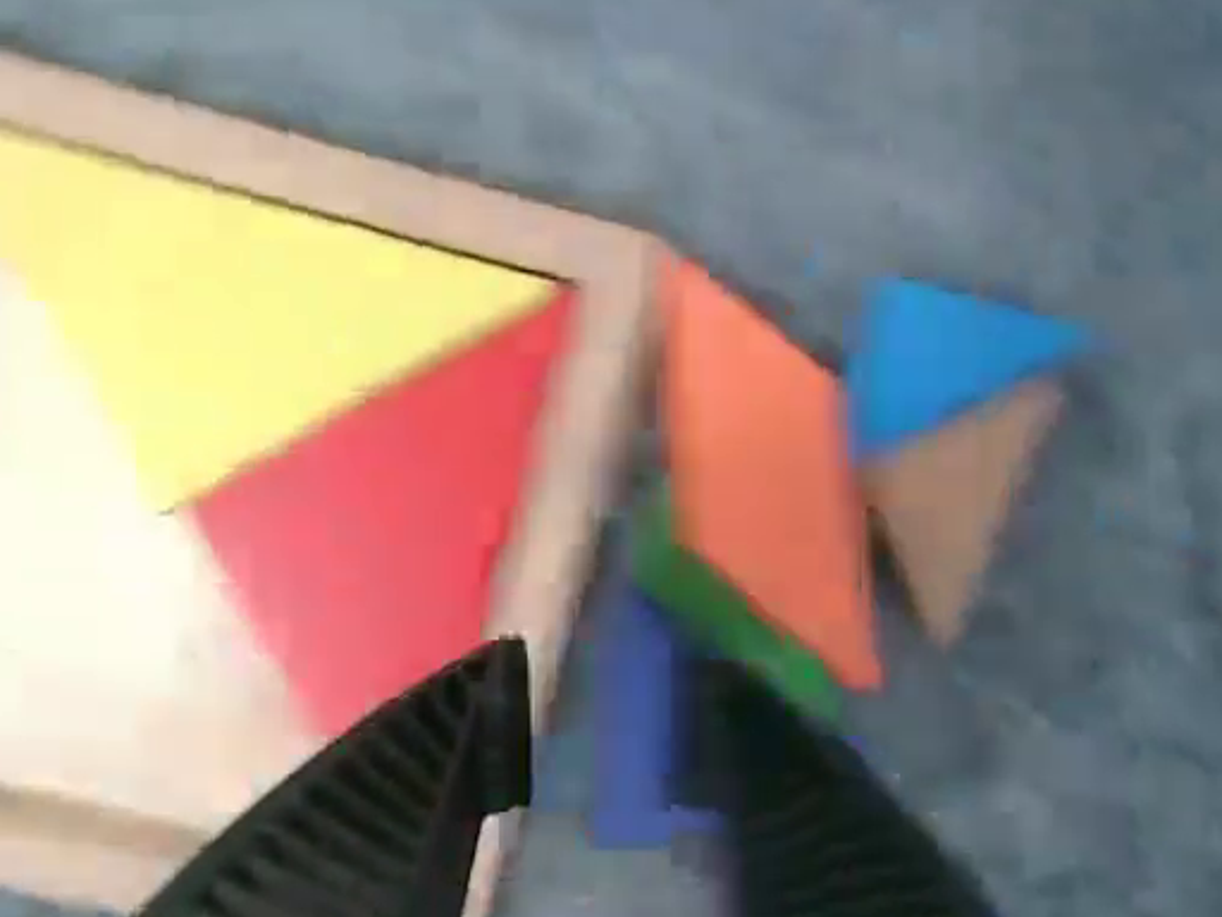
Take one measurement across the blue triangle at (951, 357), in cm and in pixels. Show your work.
Real span ≈ 2.2 cm
Edges: (914, 282), (975, 404)
Span in pixels = √((975 - 914)² + (404 - 282)²) = 136 px
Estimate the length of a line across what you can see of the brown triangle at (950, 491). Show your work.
Real span ≈ 2.1 cm
Edges: (881, 460), (1003, 515)
Span in pixels = √((1003 - 881)² + (515 - 460)²) = 134 px
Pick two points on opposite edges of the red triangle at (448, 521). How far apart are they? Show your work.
Real span ≈ 3.5 cm
Edges: (377, 396), (488, 591)
Span in pixels = √((488 - 377)² + (591 - 396)²) = 224 px
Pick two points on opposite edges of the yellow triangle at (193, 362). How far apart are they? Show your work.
Real span ≈ 4.9 cm
Edges: (154, 503), (240, 194)
Span in pixels = √((240 - 154)² + (503 - 194)²) = 321 px
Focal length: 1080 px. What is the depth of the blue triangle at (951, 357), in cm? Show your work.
Depth = focal length × real span / span in pixels = 1080 × 2.2 / 136 = 17.5 cm
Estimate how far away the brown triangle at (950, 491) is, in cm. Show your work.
Depth = focal length × real span / span in pixels = 1080 × 2.1 / 134 = 16.9 cm
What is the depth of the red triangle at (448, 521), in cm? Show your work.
Depth = focal length × real span / span in pixels = 1080 × 3.5 / 224 = 16.9 cm
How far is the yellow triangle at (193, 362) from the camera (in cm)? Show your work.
Depth = focal length × real span / span in pixels = 1080 × 4.9 / 321 = 16.5 cm
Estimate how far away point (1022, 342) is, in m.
0.171
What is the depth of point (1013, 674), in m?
0.183
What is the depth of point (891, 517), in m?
0.172
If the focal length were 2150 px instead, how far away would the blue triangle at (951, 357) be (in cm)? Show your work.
Depth = focal length × real span / span in pixels = 2150 × 2.2 / 136 = 34.8 cm
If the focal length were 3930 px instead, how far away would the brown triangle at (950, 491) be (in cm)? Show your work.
Depth = focal length × real span / span in pixels = 3930 × 2.1 / 134 = 61.6 cm
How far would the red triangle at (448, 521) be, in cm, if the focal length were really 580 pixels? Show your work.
Depth = focal length × real span / span in pixels = 580 × 3.5 / 224 = 9.1 cm
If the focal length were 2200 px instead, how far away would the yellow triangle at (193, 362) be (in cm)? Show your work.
Depth = focal length × real span / span in pixels = 2200 × 4.9 / 321 = 33.6 cm
